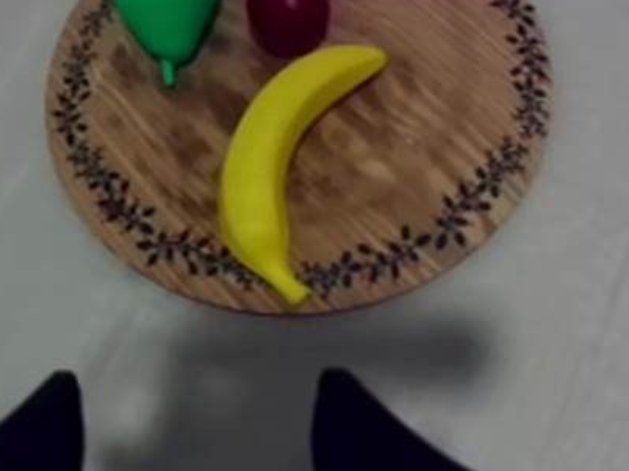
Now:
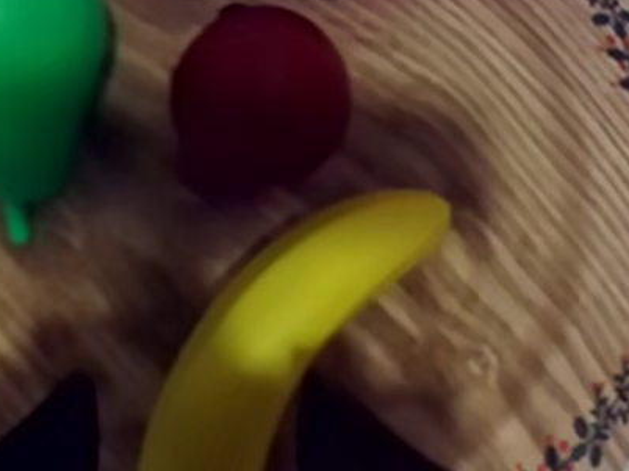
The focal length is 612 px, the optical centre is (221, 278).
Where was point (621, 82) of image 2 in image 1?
[492, 4]
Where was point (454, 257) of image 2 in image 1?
[395, 89]
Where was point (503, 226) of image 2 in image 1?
[423, 76]
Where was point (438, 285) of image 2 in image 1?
[386, 102]
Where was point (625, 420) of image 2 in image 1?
[512, 172]
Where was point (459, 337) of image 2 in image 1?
[400, 127]
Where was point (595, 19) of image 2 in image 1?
out of view
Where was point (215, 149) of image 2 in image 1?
[267, 24]
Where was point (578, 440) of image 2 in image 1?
[479, 180]
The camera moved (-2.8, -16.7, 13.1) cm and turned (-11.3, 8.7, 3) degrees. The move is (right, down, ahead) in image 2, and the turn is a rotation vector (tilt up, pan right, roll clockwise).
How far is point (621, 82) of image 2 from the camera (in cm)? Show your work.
In image 1: (492, 4)
Lens distortion: too large to triangulate
Depth by eye: about 16.4 cm
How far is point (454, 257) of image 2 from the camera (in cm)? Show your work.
In image 1: (395, 89)
Lens distortion: too large to triangulate
Depth by eye: about 17.5 cm
